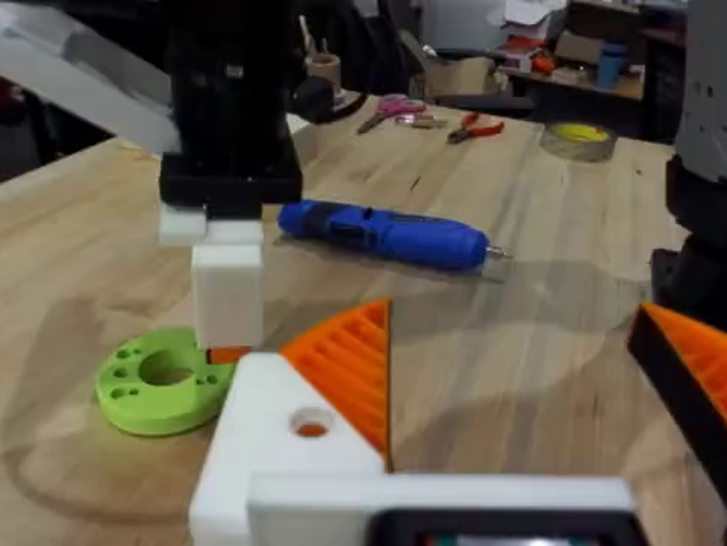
**In the actual world, point column 200, row 463 is how far from point column 464, row 179? Measure in centimetres. Just the number.**
50.0

**Is the gap between the camera and point column 464, row 179 smaller than 50 cm?**
no

**How far from the camera would you say point column 624, row 272 is? Measure in centimetres. Just the number.**
53.9

**So which is further, point column 571, row 88 or point column 597, row 158?**
point column 571, row 88

